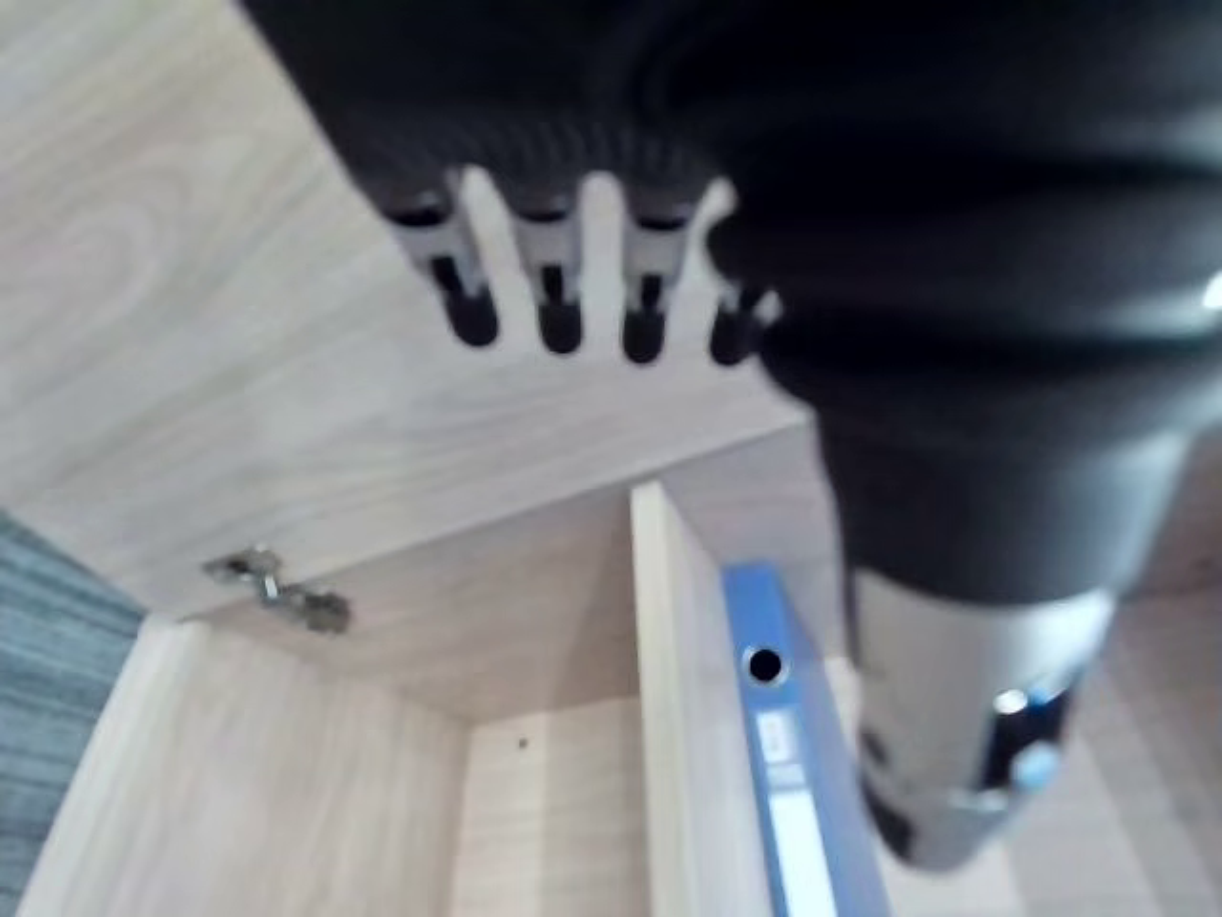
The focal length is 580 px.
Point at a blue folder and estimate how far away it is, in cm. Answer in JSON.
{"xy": [793, 824], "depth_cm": 30.9}
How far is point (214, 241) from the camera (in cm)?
21.9
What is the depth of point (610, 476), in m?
0.314
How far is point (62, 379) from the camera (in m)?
0.269
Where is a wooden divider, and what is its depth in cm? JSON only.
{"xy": [678, 767], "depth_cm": 23.2}
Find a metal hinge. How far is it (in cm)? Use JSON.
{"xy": [277, 591], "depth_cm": 38.7}
